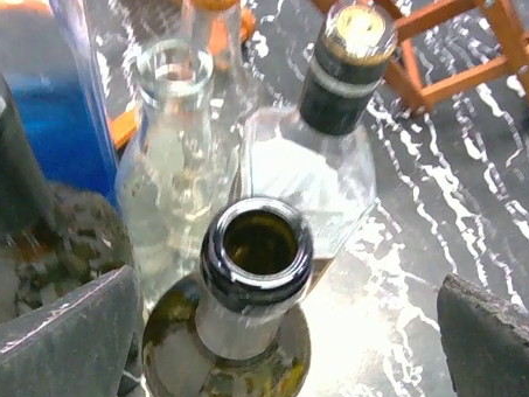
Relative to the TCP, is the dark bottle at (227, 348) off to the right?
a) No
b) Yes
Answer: a
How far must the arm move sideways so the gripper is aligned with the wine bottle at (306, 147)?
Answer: 0.009m to the right
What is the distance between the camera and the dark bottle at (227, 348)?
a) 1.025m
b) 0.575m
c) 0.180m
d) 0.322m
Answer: c
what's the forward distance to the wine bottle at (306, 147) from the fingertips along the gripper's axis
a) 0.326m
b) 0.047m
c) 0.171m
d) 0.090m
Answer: d
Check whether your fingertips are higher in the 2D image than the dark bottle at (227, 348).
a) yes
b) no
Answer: a
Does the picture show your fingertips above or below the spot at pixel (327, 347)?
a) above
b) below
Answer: a
